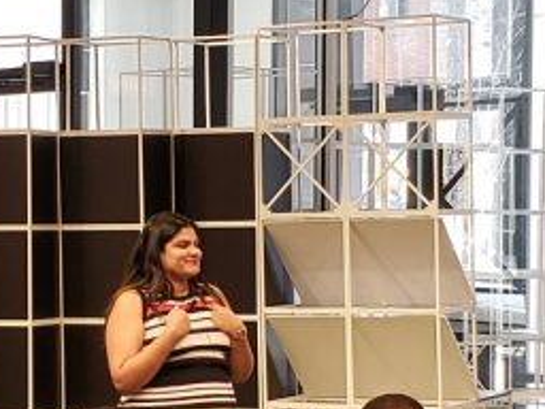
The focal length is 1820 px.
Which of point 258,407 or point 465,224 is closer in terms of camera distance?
point 258,407

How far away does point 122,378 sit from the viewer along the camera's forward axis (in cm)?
492

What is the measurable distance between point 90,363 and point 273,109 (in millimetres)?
2911

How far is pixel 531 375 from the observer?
10715 millimetres

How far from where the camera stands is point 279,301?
23.6 ft

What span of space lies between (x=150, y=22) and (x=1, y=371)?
3320 mm

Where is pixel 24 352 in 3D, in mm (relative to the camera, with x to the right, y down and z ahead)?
(-928, 555, 6771)

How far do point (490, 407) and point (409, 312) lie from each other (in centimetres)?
352

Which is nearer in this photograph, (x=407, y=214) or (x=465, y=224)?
(x=407, y=214)

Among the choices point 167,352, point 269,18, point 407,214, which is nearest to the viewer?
point 167,352

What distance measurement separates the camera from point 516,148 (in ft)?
34.9

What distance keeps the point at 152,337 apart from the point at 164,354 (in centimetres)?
6

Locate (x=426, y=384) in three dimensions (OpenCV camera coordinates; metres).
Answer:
(0.57, 0.67, 6.82)

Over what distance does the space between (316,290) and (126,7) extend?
10.8 ft

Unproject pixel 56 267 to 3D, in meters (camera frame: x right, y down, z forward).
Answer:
(-0.83, 0.24, 6.94)

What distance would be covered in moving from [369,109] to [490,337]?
149cm

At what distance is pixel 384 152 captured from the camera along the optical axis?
6.75 meters

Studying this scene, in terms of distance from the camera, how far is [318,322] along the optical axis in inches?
271

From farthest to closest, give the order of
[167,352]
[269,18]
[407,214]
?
[269,18] > [407,214] > [167,352]

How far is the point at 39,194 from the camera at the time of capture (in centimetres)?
691

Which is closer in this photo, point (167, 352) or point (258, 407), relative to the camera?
point (167, 352)

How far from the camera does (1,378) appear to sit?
6.80 meters

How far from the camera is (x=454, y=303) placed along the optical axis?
669cm
